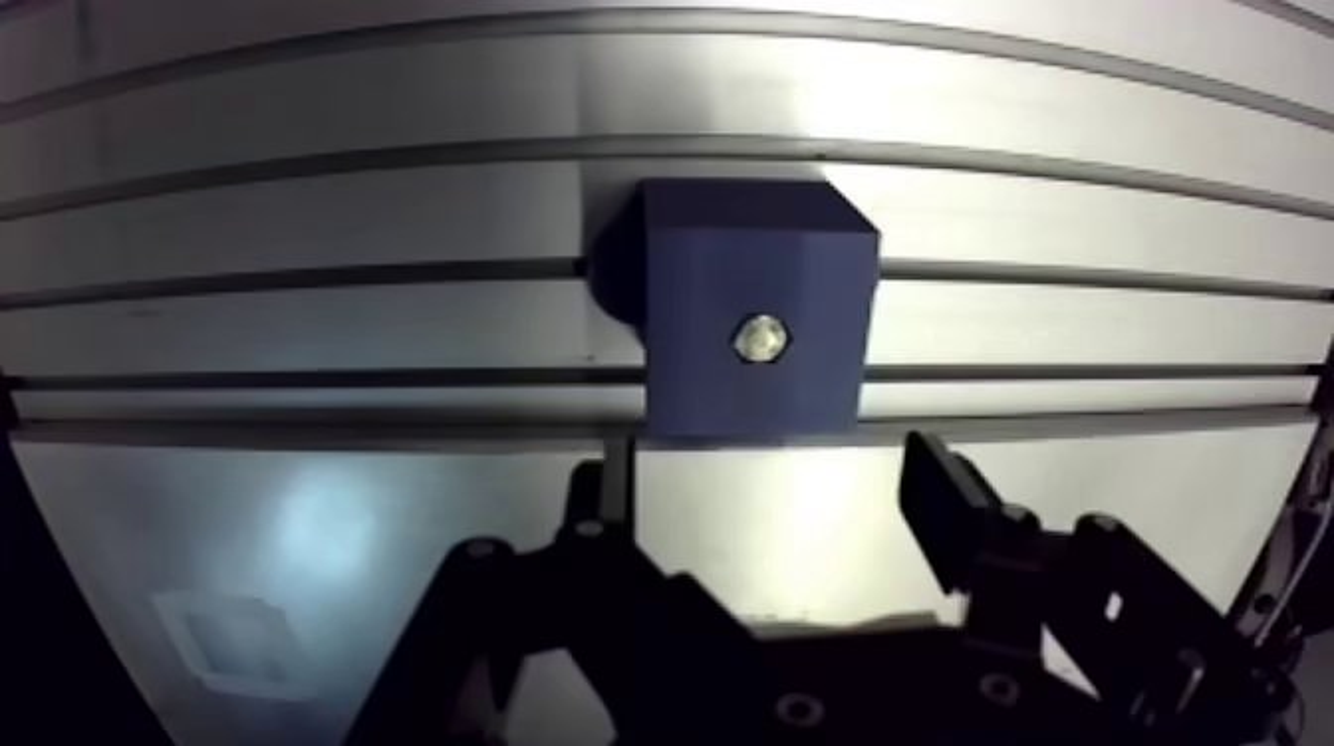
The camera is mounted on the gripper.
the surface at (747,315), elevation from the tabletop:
68 millimetres
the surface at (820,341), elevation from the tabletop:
68 millimetres
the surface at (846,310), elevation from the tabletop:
69 millimetres
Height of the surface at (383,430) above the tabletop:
0 millimetres
